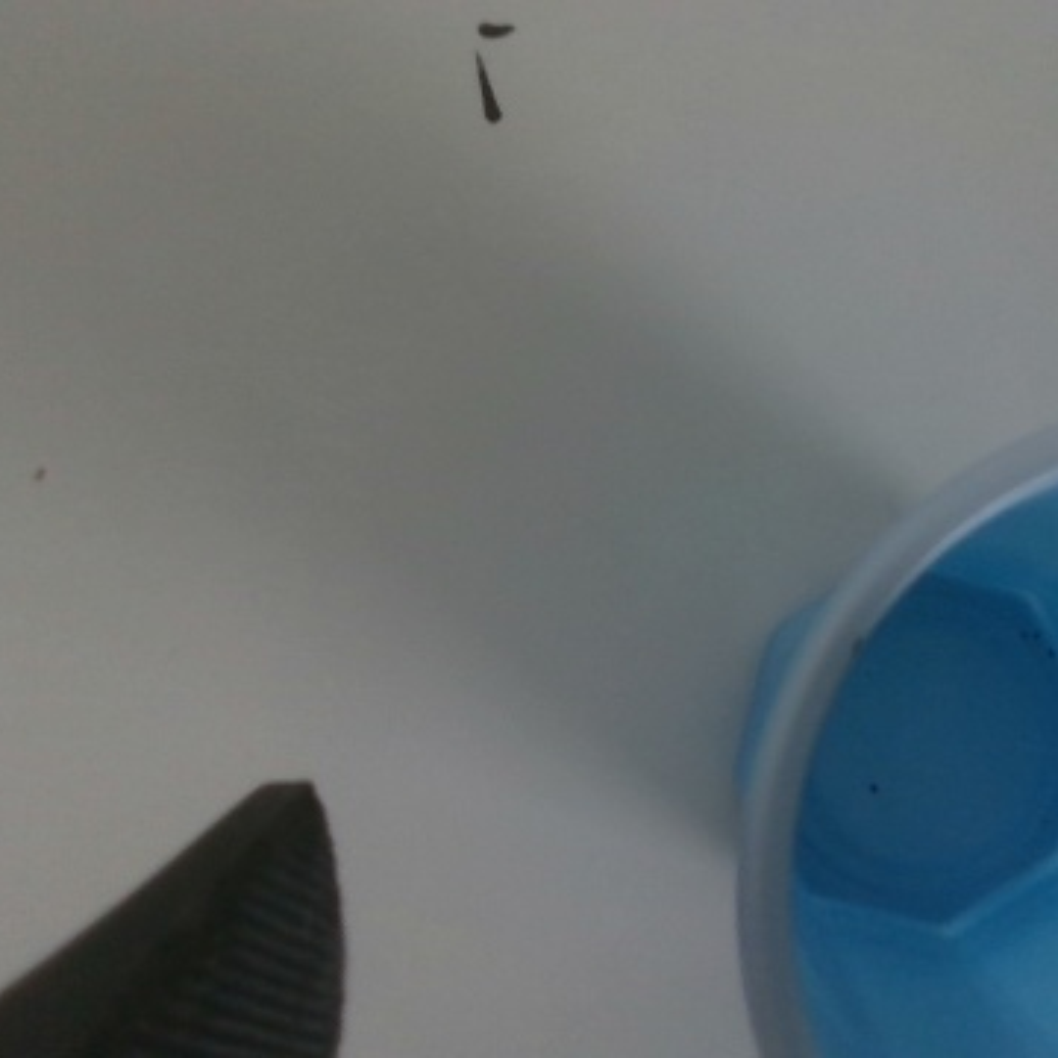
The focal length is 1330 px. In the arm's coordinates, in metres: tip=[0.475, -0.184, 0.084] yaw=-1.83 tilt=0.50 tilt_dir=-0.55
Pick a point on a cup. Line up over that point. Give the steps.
Cup: pixel (918, 733)
Spot straight below the gripper: (662, 794)
Offset right in the picture ~ 0.035 m
Offset up in the picture ~ 0.006 m
Picture right, in the arm's axes = (cos(yaw), sin(yaw)) = (cos(-1.83), sin(-1.83)) = (-0.256, -0.967)
Picture up, in the arm's axes = (-sin(yaw), cos(yaw)) = (0.967, -0.256)
Move = offset right * picture right + offset up * picture up = 0.035 * (-0.256, -0.967) + 0.006 * (0.967, -0.256) = (-0.003, -0.035) m
New position = tip + move = (0.475, -0.184) + (-0.003, -0.035) = (0.472, -0.219) m
Distance to move = sqrt((-0.003)**2 + (-0.035)**2) = 0.035 m
Lined up before the move (within 0.02 m)? 0.035 >= 0.02, so no
